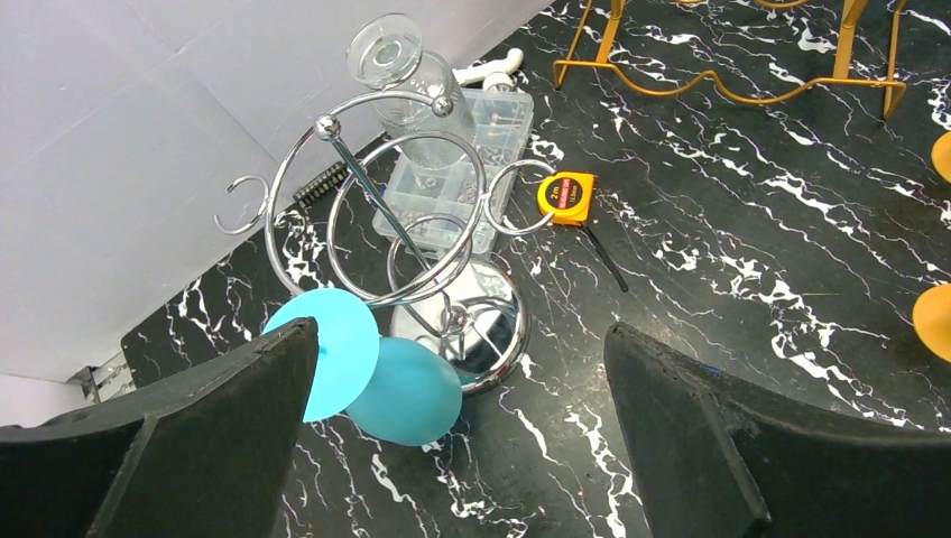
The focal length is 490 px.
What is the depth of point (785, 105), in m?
0.52
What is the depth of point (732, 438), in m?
0.08
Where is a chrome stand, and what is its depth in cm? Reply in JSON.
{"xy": [460, 313], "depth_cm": 49.0}
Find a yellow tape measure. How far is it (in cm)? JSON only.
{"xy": [565, 191], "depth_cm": 52.1}
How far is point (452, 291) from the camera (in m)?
0.51
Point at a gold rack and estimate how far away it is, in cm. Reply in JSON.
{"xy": [833, 79], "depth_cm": 49.4}
